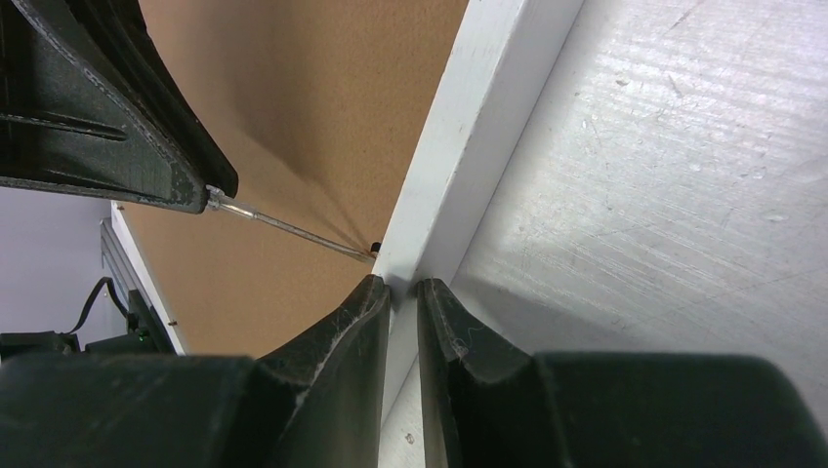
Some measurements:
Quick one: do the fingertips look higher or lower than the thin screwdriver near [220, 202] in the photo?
lower
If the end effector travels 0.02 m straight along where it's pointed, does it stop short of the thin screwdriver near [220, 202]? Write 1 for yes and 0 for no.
1
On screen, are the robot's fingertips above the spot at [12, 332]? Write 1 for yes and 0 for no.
1
